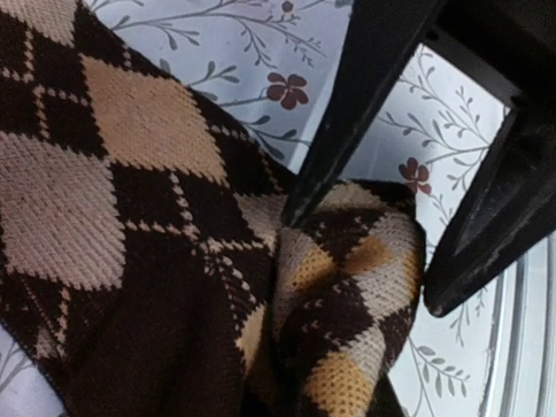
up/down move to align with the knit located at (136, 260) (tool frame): up by 0.037 m
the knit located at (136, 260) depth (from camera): 0.081 m
